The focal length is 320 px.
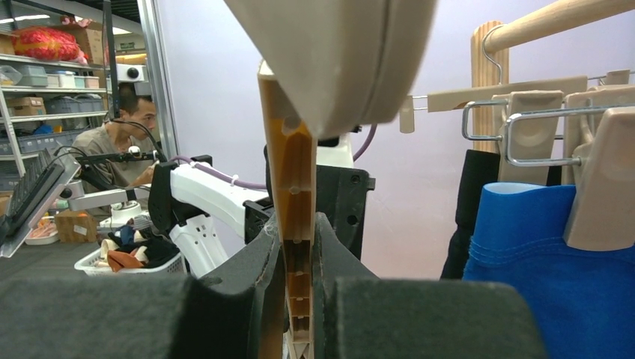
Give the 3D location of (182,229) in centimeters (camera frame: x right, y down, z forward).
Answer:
(-21.4, 8.4, 51.9)

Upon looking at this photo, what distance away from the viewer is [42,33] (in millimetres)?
3439

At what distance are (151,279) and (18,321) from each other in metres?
0.012

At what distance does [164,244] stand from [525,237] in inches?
35.77

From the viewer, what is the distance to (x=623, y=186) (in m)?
0.101

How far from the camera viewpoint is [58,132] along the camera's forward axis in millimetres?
3690

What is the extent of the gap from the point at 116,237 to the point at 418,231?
844 mm

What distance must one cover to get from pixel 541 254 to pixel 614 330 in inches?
1.51

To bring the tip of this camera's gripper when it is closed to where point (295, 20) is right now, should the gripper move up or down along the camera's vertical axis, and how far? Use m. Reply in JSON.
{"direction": "up", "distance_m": 0.045}

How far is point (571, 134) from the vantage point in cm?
11.4

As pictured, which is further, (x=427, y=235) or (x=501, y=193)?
(x=427, y=235)

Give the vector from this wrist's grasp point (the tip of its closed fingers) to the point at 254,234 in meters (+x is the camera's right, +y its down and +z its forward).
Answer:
(-0.066, 0.049, 0.241)

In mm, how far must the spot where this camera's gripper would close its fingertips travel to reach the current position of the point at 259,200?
273

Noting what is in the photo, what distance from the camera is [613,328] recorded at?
0.117m

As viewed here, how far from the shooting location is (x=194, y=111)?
77.0 centimetres

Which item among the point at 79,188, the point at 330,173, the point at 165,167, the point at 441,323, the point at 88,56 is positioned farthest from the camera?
the point at 88,56

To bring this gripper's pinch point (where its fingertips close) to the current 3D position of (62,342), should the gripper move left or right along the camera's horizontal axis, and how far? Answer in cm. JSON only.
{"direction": "left", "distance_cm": 1.8}

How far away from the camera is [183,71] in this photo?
0.750 meters

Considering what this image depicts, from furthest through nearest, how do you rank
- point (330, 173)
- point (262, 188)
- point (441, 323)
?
point (262, 188)
point (330, 173)
point (441, 323)

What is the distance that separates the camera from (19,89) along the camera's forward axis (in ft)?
10.950

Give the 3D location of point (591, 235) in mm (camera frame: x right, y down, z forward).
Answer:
(95, 20, 110)

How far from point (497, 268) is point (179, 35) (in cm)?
80.3

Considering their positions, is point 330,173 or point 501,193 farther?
point 330,173

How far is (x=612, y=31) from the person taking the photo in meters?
0.624

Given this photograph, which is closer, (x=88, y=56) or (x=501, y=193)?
(x=501, y=193)

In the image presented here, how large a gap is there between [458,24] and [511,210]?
2.191 feet

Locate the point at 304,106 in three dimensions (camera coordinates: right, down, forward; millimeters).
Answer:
(-2, -13, 61)
